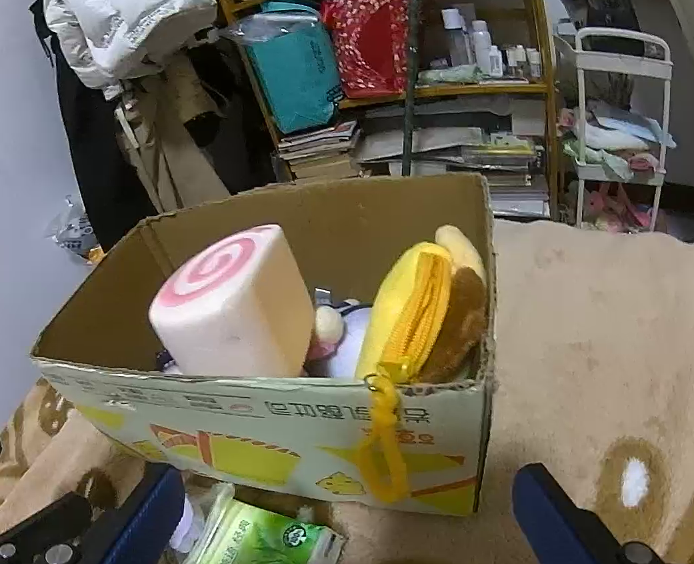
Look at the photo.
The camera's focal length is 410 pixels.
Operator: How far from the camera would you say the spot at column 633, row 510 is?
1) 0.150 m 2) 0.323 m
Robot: 1
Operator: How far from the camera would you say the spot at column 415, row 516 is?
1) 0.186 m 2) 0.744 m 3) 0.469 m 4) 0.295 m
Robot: 1
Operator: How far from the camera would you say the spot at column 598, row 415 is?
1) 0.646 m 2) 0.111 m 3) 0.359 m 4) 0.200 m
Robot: 4
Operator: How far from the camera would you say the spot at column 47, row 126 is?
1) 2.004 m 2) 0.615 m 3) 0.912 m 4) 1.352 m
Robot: 3
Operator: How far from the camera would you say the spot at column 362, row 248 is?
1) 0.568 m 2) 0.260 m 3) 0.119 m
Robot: 2
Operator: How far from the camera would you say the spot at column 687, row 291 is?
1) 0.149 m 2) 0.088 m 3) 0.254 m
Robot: 3
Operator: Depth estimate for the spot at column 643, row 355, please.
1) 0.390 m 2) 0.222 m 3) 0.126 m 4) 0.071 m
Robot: 2
